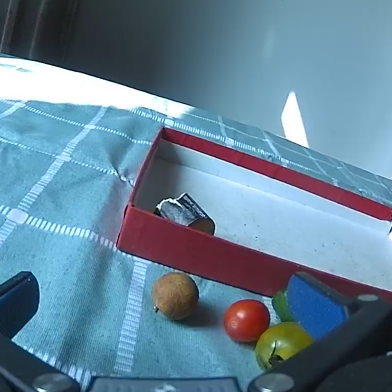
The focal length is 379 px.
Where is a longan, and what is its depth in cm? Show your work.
Pixel: (175, 296)
Edges: (158, 279), (192, 313)
Apparent span = √((192 - 158)² + (313 - 279)²) = 48 px
Physical span ≈ 2.6 cm
Depth = focal length × physical span / apparent span = 379 × 2.6 / 48 = 20.5 cm
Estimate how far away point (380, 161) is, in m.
1.079
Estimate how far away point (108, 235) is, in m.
0.248
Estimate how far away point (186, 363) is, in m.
0.174
